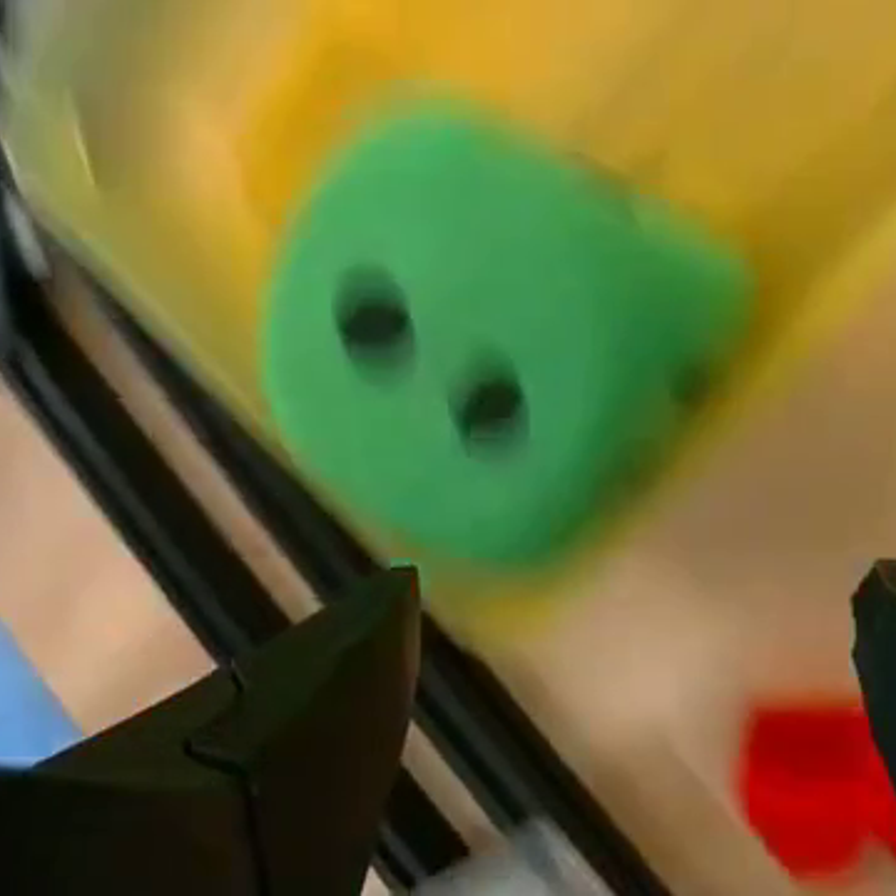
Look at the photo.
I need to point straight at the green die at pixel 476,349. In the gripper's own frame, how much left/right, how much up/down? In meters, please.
It's 0.026 m left and 0.021 m up in the gripper's frame.
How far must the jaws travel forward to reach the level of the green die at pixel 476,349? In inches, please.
About 2.4 in along the axis.
